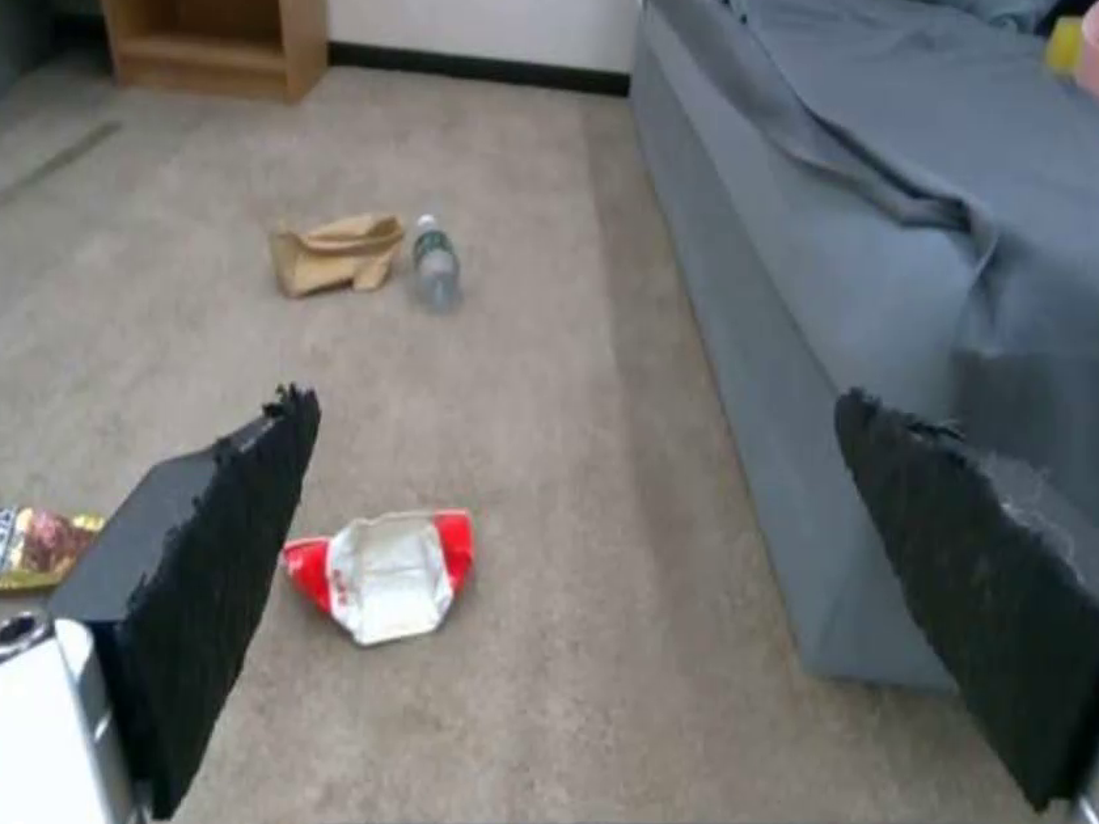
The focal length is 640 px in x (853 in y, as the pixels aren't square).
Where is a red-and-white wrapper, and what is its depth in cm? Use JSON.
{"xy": [387, 571], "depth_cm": 52.6}
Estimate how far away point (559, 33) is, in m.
1.70
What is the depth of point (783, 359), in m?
0.58
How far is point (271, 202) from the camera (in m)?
1.10
